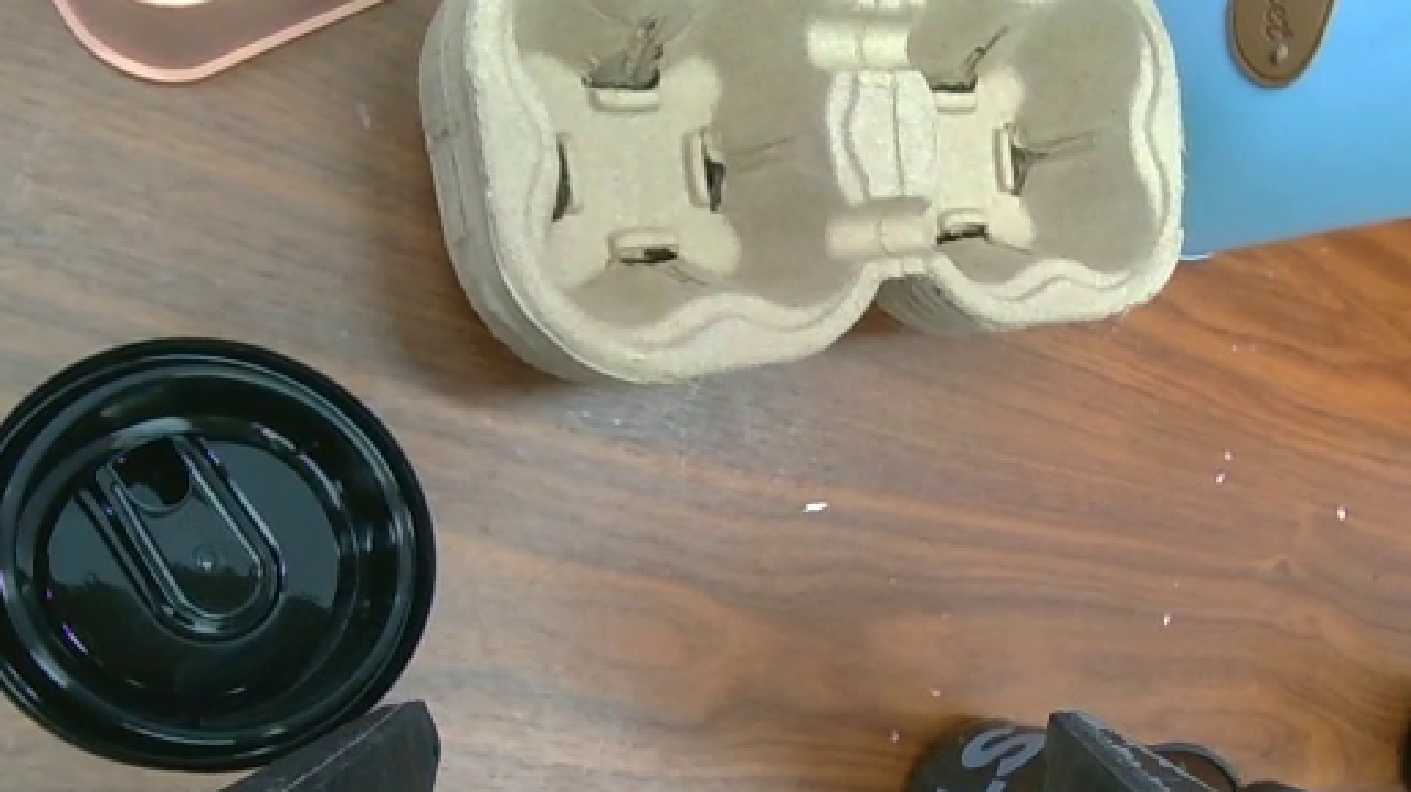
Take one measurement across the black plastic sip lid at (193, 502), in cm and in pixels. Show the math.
True span ≈ 8.7 cm
Edges: (193, 341), (193, 768)
Span in pixels = 768 - 341 = 427 px
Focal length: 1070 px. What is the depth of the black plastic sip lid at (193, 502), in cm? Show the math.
Depth = focal length × true span / span in pixels = 1070 × 8.7 / 427 = 21.8 cm
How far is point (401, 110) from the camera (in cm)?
28.2
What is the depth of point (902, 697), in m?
0.379
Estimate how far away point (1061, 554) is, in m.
0.408
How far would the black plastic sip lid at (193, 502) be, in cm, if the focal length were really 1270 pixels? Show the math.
Depth = focal length × true span / span in pixels = 1270 × 8.7 / 427 = 25.9 cm
